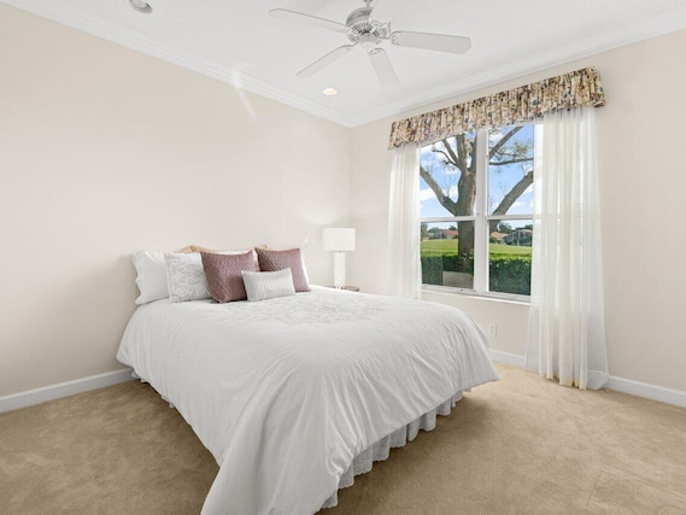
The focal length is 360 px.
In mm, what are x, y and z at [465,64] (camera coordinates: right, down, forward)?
(1127, -1763, 3255)

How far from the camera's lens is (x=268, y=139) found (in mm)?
3864

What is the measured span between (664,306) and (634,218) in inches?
26.7

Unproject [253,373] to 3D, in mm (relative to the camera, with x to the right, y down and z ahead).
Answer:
(-380, 496, 1549)

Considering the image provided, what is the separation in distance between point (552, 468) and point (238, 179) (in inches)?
132

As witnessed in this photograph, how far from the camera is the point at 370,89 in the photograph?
12.6 ft

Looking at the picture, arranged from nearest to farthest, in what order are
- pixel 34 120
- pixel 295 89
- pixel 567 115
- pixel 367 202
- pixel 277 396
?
1. pixel 277 396
2. pixel 34 120
3. pixel 567 115
4. pixel 295 89
5. pixel 367 202

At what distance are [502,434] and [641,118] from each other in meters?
2.52

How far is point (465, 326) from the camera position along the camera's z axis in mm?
2349

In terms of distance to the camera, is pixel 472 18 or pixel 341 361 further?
pixel 472 18

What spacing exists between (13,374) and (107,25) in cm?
257

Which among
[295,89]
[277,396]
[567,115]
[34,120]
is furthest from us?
[295,89]

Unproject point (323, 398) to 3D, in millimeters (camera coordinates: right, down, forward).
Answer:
(-74, 551, 1406)

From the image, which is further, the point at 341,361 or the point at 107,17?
the point at 107,17

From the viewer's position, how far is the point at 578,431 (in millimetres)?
2166

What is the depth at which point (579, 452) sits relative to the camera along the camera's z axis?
194cm

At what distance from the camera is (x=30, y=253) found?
97.9 inches

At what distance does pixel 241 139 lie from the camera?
3.63m

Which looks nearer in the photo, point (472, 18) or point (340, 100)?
point (472, 18)

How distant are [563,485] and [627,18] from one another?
10.2ft

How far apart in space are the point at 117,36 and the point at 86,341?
91.9 inches

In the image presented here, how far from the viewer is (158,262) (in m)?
2.88

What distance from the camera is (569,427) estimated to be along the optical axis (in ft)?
7.24
